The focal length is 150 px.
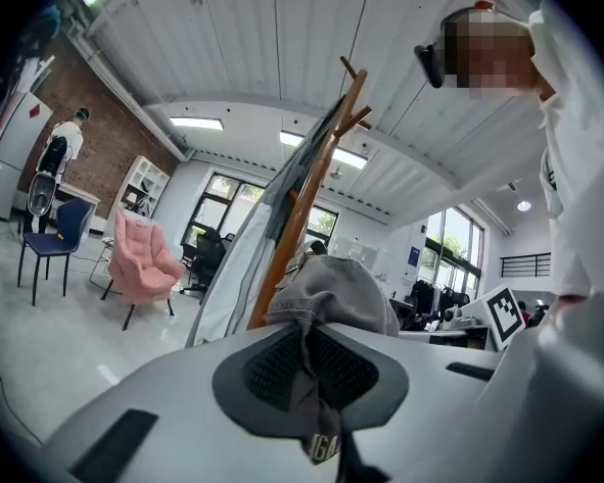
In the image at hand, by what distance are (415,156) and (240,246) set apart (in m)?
2.368

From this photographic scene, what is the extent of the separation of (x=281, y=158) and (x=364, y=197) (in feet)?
6.582

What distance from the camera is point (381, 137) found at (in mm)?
1626

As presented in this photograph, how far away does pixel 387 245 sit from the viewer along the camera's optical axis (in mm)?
3407

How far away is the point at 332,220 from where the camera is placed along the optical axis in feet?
12.193

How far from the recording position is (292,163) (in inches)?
13.27

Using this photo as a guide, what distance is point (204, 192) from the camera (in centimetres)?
376.3

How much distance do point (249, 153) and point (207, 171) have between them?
1391 millimetres

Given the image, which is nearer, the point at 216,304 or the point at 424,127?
the point at 216,304

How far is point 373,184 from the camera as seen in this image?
8.931 ft

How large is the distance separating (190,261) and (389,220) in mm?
4421

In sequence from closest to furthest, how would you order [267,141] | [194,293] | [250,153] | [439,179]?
[439,179], [194,293], [267,141], [250,153]

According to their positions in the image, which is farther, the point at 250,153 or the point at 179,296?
the point at 250,153

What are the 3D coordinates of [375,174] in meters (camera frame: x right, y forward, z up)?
(1.282, 2.439, 1.189)

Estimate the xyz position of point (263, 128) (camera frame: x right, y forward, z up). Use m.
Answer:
(-0.668, 2.282, 1.950)

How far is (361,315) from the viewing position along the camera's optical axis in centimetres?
10.9

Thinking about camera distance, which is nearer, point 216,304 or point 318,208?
point 216,304

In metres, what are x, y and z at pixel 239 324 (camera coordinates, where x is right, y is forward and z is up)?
(-0.120, 0.263, -0.158)

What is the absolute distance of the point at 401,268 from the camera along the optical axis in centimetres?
332.5

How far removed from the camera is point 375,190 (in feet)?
9.443

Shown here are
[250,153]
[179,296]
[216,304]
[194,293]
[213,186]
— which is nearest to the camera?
[216,304]

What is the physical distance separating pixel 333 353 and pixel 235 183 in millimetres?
4509

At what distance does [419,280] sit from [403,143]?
10.615ft
